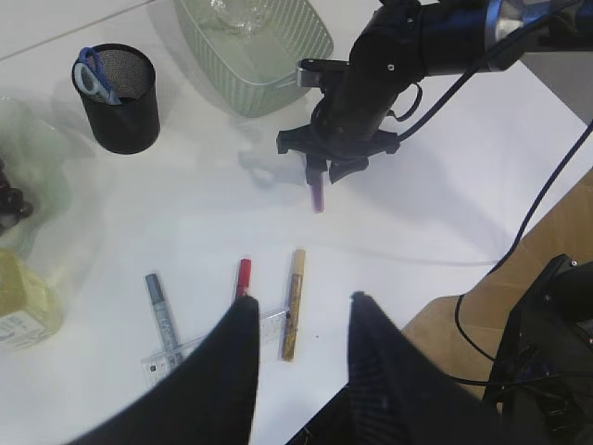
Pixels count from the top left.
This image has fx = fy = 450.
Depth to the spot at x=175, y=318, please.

50.4 centimetres.

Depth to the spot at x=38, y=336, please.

45.0 centimetres.

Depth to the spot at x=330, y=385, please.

51.2 centimetres.

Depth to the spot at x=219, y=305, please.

51.9 centimetres.

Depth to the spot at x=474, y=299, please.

151.5 centimetres.

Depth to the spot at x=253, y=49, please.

67.2 centimetres.

